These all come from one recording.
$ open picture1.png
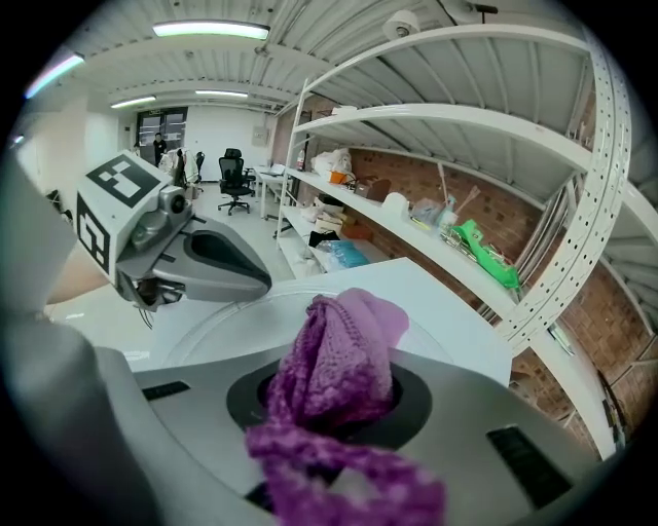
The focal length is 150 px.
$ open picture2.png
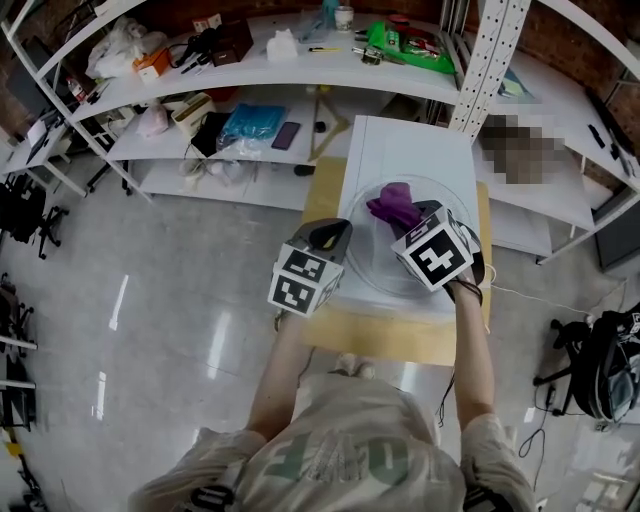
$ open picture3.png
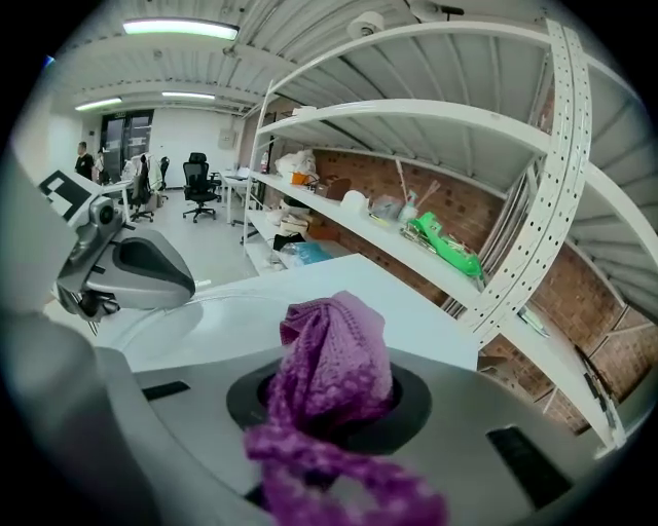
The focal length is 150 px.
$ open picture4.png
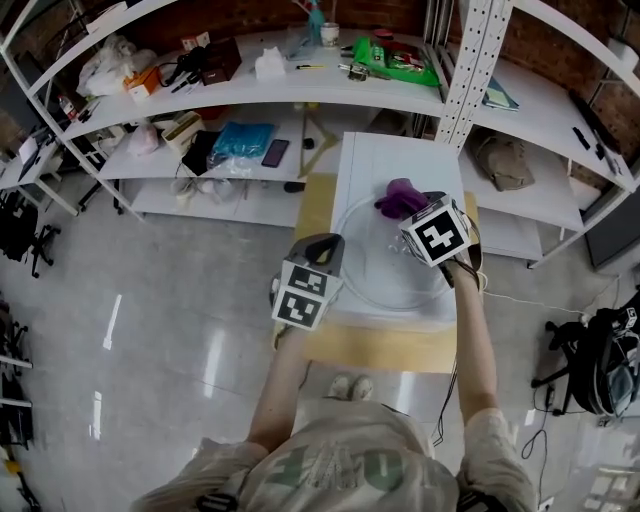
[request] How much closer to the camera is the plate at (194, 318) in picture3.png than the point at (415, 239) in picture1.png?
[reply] 34 cm
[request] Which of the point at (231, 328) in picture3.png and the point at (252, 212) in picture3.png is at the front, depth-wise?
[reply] The point at (231, 328) in picture3.png
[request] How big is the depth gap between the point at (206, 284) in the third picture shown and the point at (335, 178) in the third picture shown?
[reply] 52 cm
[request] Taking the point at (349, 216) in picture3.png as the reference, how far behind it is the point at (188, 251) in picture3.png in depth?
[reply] 103 cm
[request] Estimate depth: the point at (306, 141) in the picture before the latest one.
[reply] 127 cm
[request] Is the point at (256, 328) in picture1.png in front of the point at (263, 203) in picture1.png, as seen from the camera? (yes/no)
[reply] Yes
